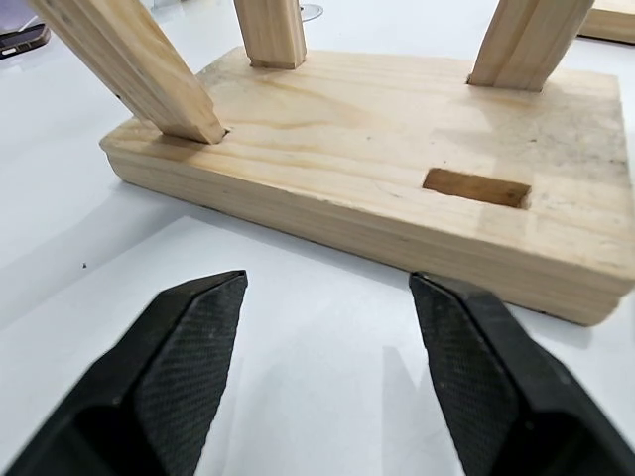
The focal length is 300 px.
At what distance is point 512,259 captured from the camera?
0.102 m

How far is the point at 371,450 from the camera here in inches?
3.55

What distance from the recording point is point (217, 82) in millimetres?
200

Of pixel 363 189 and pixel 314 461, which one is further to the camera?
pixel 363 189

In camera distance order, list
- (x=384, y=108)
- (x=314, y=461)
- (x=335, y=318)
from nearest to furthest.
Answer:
(x=314, y=461)
(x=335, y=318)
(x=384, y=108)

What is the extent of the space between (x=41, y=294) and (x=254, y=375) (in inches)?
4.49

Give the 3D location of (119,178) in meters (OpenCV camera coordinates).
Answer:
(-0.129, -0.051, 0.189)

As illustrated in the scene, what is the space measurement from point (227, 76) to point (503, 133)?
0.573 ft

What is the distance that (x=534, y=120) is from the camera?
138 mm

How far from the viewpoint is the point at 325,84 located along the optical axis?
0.178 m

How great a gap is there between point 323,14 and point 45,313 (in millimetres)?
374

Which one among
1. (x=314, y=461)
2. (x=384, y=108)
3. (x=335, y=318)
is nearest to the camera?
(x=314, y=461)

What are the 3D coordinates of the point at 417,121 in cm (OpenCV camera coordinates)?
(4.5, -6.7, 14.5)

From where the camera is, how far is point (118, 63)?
0.121 meters

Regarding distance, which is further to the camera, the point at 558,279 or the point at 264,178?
the point at 264,178

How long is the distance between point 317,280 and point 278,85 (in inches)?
5.22

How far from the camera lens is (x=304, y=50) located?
0.195 meters

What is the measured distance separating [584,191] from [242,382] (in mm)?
142

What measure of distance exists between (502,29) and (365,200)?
0.362 ft

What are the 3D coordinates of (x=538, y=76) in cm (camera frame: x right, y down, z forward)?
(10.5, -9.0, 14.7)

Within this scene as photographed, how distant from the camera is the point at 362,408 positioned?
98 mm

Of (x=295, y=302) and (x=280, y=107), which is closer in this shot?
(x=295, y=302)

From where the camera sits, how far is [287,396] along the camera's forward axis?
102mm
